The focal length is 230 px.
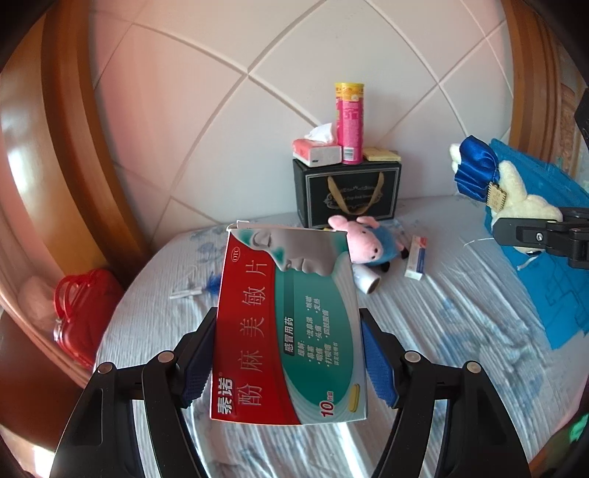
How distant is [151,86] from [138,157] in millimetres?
220

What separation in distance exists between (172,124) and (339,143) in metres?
0.450

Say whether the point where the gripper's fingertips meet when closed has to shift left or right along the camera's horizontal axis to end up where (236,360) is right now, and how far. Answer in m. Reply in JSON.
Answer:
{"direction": "left", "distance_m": 0.024}

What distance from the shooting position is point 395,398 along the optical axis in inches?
2.37

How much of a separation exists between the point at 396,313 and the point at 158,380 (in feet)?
1.428

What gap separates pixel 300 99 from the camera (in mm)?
506

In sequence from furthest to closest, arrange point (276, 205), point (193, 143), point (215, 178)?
point (276, 205) → point (215, 178) → point (193, 143)

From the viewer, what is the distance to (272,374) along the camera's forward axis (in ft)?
0.287

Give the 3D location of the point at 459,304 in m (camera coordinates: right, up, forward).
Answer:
(0.369, -0.117, 0.386)

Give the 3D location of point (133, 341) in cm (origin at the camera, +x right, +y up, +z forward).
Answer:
(-35.1, -20.2, 39.2)

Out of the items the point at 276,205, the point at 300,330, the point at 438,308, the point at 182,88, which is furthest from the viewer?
the point at 276,205

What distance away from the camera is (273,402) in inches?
3.17

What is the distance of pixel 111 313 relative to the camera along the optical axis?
1.643ft

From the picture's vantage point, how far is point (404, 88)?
1.605 ft

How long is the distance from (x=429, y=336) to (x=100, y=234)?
896mm

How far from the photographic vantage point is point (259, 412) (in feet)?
0.254

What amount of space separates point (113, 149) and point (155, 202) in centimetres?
23.4

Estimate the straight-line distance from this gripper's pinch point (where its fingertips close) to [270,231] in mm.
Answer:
48

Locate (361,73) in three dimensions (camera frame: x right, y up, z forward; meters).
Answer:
(0.195, 0.489, 0.463)

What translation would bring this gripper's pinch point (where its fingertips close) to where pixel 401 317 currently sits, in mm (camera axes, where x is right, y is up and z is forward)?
(217, -95, 264)

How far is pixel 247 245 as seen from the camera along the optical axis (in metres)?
0.125

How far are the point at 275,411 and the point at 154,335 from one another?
0.455 meters

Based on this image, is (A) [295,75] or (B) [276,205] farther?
(B) [276,205]

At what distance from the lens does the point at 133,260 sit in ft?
2.014

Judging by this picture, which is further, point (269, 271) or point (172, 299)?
point (172, 299)

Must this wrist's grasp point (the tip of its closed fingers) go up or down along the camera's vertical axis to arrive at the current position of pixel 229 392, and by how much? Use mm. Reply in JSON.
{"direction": "down", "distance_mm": 26}

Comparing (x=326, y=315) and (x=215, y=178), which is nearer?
(x=326, y=315)
